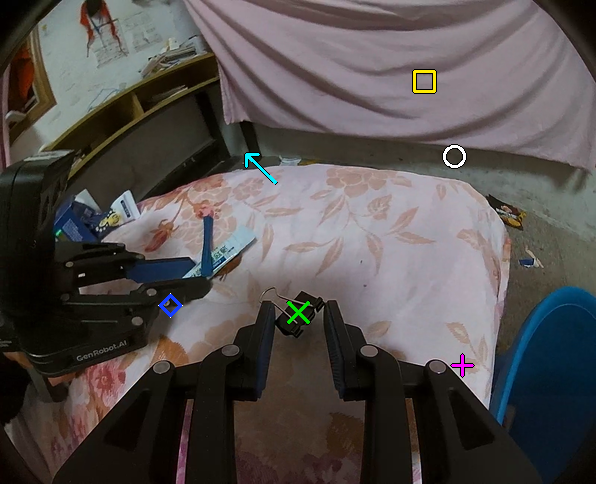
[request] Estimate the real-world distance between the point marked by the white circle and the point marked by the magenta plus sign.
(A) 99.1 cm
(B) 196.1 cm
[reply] (A)
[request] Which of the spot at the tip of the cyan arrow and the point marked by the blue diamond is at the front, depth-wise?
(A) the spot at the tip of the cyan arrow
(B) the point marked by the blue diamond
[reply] (B)
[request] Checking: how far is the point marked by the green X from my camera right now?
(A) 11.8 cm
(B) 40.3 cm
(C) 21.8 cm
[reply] (A)
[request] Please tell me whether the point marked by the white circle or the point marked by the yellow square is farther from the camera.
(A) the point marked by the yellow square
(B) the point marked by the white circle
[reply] (B)
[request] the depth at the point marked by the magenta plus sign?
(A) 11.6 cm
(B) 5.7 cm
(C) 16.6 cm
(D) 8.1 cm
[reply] (D)
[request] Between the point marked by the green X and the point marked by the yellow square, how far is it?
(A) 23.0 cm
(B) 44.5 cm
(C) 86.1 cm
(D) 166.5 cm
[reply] (C)
